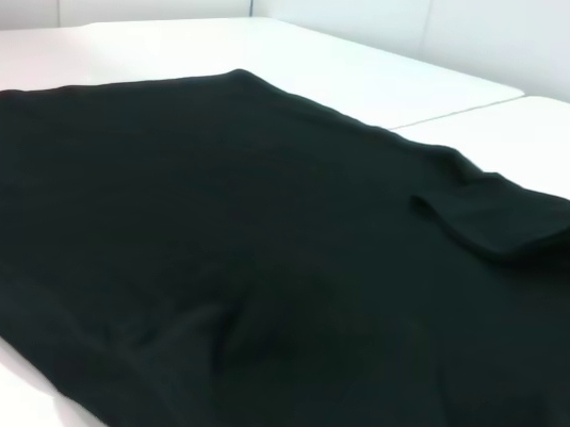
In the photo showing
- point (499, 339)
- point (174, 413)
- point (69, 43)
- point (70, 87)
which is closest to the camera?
point (174, 413)

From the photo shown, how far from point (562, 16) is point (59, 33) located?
2.409 ft

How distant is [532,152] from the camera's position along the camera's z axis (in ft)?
2.391

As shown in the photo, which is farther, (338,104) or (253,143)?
(338,104)

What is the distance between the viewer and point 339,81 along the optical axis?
0.925m

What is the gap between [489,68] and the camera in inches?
41.40

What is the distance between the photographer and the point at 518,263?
46.9 centimetres

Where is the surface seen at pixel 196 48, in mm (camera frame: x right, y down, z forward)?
(-133, -249, 992)

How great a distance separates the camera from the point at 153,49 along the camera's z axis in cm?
95.3

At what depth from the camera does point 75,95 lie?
2.344ft

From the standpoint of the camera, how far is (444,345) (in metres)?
0.371

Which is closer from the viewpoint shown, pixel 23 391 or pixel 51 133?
pixel 23 391

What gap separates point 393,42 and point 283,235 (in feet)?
2.546

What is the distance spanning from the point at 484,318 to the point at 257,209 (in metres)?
0.195

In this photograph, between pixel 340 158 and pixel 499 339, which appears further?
pixel 340 158

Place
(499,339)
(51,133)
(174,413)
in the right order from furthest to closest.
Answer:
(51,133) → (499,339) → (174,413)

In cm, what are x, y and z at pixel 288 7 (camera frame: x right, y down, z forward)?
(0.6, -39.6, 126.8)

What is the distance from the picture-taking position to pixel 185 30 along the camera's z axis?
109.8cm

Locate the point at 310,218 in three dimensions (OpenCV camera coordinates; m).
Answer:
(0.020, 0.004, 0.505)

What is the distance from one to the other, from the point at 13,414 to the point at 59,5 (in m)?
0.889

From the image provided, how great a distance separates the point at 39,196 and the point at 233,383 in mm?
251

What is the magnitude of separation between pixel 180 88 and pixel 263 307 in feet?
1.530

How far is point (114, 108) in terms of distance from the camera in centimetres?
69.4
